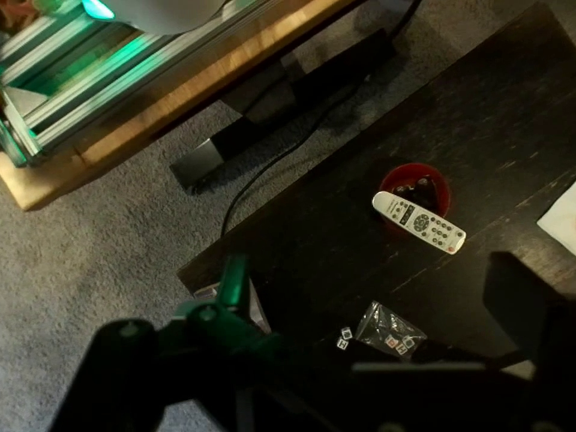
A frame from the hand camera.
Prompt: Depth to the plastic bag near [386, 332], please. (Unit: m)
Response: About 0.816 m.

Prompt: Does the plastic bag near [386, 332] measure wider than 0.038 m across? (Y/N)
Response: Y

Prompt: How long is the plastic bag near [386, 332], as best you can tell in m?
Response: Around 0.112 m long.

